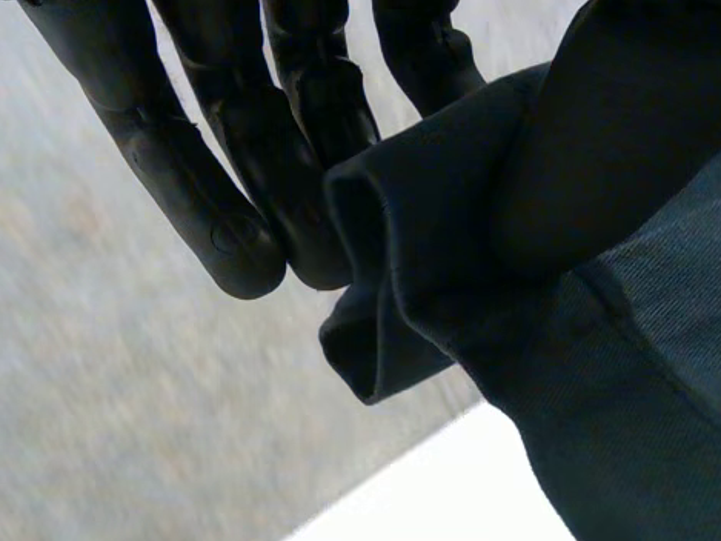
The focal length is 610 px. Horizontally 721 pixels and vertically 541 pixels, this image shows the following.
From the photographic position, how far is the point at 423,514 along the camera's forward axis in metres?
0.614

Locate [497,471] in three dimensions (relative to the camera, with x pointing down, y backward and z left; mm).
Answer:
(212, -622, -145)

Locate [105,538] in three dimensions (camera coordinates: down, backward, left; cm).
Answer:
(28.8, -64.6, 27.3)

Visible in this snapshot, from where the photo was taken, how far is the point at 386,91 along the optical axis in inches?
27.24

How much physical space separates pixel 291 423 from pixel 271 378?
0.060m

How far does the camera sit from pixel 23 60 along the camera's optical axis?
550 mm

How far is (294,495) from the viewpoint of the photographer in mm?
711

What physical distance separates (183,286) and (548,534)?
42.8 cm

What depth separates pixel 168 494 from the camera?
2.172 feet

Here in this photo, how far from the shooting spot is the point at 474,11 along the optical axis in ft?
2.339

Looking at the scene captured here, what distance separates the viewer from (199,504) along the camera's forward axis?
2.213 feet

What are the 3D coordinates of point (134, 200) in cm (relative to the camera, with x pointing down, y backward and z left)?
(-6.8, -60.2, 21.9)

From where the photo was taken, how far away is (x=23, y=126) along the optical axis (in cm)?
55.9

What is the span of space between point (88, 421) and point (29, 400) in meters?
0.058

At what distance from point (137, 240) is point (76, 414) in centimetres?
18.8

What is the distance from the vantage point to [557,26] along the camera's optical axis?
2.442 feet

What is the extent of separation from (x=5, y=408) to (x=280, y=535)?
1.084 ft

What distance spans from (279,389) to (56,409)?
226 millimetres
